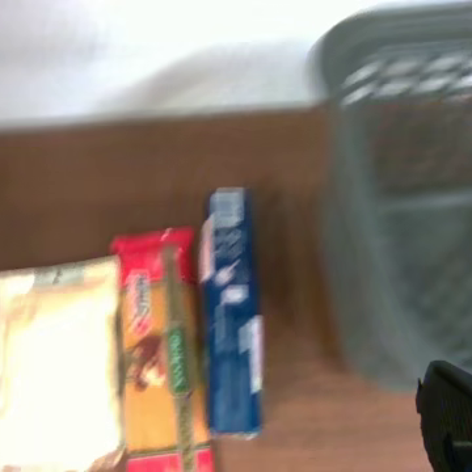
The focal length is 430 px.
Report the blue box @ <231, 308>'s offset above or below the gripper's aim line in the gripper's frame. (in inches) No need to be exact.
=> down 8 in
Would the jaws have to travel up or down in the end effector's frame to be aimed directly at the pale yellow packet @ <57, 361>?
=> down
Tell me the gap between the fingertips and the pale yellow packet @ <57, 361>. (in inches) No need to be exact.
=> 17 in
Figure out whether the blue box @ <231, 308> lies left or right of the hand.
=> right
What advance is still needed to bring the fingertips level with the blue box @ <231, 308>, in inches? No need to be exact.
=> 12 in
